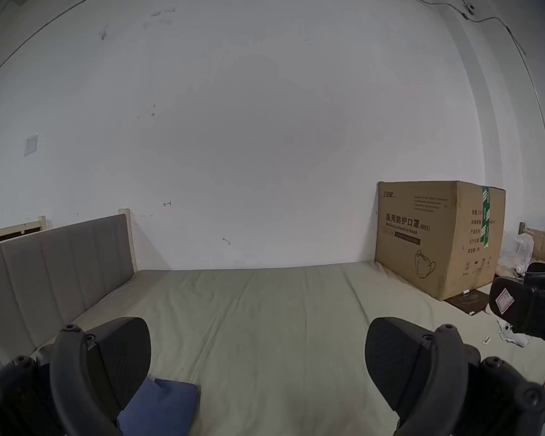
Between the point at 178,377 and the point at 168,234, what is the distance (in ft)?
2.858

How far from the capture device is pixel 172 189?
1074 mm

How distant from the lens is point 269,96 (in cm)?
106.7

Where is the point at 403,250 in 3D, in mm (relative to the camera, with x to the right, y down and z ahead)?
(693, 166, 966)

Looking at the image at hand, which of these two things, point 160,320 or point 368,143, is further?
point 368,143

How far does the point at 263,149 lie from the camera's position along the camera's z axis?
1104mm

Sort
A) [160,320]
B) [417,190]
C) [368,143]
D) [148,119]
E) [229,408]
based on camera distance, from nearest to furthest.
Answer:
[229,408] → [160,320] → [417,190] → [148,119] → [368,143]

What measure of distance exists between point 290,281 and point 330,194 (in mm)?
541

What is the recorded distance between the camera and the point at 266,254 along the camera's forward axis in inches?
46.26

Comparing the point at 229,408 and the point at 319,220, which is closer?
the point at 229,408

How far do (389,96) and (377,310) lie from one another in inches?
51.29

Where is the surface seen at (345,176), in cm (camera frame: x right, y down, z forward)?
(42.7, -24.2, 117.3)

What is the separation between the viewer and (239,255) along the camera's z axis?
115.9cm

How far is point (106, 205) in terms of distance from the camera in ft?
3.374

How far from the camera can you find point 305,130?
1113 mm

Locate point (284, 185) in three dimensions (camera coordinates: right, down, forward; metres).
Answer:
(0.066, -0.176, 1.142)

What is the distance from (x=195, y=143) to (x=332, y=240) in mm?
958

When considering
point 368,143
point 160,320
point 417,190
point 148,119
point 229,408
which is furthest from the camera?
point 368,143

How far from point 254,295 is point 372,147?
1077 millimetres

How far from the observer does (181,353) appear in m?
0.457

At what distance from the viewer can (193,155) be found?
1.066 m

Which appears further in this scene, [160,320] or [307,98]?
[307,98]

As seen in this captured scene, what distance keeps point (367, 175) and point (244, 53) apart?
105.4 cm
